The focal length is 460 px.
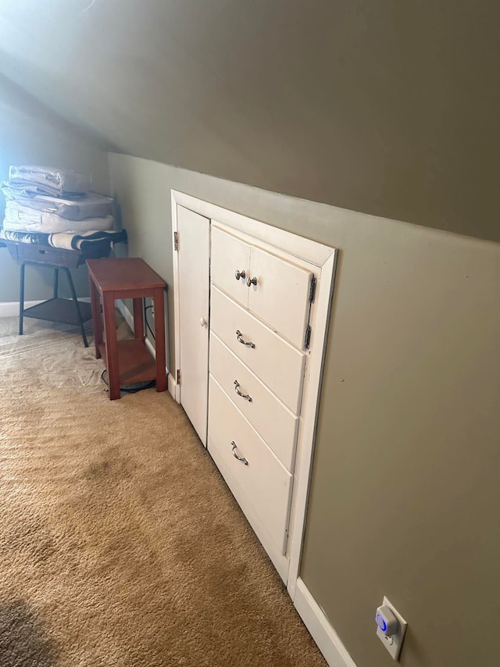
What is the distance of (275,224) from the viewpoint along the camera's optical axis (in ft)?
4.32

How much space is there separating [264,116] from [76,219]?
241cm

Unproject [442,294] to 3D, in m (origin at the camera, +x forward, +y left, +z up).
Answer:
(0.81, -0.34, 0.07)

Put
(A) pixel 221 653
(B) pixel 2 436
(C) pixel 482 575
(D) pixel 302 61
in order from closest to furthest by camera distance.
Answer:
(D) pixel 302 61 → (C) pixel 482 575 → (A) pixel 221 653 → (B) pixel 2 436

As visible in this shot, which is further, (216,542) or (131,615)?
(216,542)

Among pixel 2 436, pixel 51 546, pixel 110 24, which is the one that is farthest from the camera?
pixel 2 436

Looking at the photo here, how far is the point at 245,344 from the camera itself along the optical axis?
1587mm

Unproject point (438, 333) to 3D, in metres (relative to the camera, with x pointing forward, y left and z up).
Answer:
(0.83, -0.34, 0.00)

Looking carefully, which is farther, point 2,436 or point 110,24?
point 2,436

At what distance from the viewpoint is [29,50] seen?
1772 millimetres

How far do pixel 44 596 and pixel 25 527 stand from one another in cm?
32

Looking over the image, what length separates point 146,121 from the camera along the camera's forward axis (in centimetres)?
168

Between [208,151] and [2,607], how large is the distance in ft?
5.03

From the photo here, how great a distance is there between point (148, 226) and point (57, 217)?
672 mm

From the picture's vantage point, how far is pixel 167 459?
6.79ft

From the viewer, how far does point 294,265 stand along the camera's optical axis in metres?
1.24

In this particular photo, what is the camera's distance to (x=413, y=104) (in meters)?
0.58

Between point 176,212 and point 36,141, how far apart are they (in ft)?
6.09

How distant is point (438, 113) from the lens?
0.57 metres

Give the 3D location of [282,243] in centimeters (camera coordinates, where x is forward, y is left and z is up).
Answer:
(129, -9, 25)

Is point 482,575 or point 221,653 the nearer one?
point 482,575

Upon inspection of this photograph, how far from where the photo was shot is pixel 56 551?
1.59 metres

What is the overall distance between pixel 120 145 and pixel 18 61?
683 millimetres
